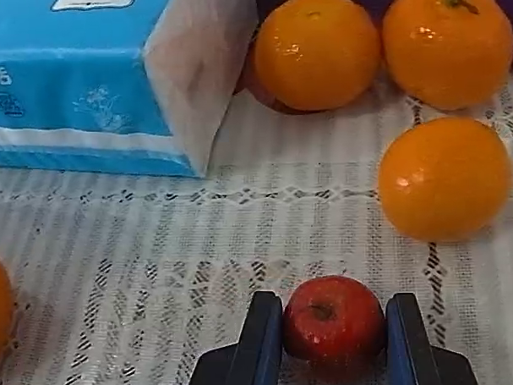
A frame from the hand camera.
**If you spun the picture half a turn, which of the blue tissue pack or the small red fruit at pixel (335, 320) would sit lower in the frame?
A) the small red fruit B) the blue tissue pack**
B)

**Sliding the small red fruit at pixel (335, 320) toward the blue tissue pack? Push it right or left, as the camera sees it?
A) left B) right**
A)

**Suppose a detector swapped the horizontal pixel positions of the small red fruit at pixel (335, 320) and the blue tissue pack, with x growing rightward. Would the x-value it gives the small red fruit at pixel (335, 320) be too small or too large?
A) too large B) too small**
B)

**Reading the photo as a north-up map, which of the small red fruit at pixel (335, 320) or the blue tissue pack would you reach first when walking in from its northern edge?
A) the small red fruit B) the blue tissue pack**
B)

